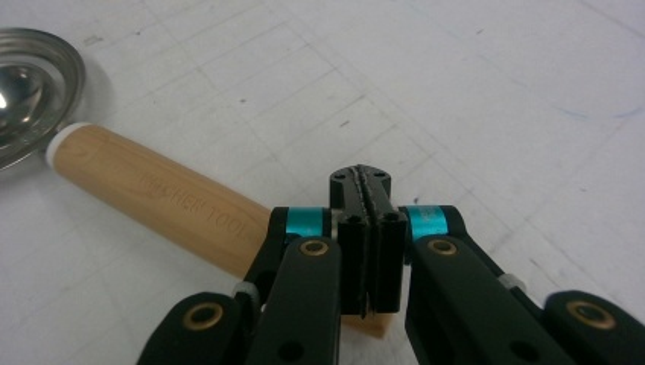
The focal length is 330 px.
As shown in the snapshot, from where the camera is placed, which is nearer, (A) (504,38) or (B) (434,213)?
(B) (434,213)

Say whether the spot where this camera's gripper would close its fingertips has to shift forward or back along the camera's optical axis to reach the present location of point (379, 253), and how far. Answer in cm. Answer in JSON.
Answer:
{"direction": "back", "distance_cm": 3.8}

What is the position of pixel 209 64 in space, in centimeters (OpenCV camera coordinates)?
(-5.1, -5.3, 14.9)

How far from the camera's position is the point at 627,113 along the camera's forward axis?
0.454ft

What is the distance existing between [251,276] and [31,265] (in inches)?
3.56

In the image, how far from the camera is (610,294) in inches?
4.15

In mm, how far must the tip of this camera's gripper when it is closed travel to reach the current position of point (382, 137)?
35

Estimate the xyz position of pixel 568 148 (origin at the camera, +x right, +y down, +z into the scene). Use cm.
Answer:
(9.8, -1.3, 13.0)

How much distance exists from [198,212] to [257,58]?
0.081 meters

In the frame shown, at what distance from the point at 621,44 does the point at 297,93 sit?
0.513ft

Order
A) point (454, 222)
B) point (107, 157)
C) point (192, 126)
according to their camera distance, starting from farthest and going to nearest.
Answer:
point (192, 126), point (107, 157), point (454, 222)

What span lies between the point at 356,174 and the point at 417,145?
45 mm

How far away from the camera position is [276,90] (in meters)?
0.142

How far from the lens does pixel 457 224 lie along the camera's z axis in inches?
3.08

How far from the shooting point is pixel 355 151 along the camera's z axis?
5.07 inches

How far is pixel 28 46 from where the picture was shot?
0.467 ft

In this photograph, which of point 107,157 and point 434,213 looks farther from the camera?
point 107,157

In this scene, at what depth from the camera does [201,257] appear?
10.7 centimetres

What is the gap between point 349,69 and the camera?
14.8cm

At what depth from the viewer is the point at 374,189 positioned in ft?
0.283

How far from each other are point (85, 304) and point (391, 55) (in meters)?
0.152

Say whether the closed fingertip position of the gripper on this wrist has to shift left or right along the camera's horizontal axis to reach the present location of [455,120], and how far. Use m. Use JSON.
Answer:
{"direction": "right", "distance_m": 0.046}

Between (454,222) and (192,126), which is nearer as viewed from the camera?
(454,222)

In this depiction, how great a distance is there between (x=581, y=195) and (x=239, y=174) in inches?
5.00

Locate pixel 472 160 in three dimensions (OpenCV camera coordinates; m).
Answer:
(0.058, -0.008, 0.127)

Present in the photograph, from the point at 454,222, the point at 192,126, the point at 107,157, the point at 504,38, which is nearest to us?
the point at 454,222

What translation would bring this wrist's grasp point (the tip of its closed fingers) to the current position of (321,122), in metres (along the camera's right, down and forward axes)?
(-0.009, -0.031, 0.023)
